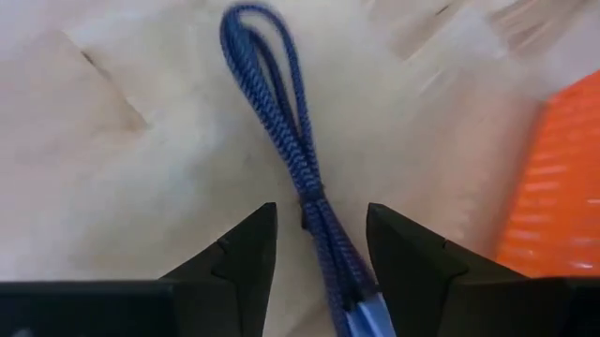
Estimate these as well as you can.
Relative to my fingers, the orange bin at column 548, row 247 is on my right.
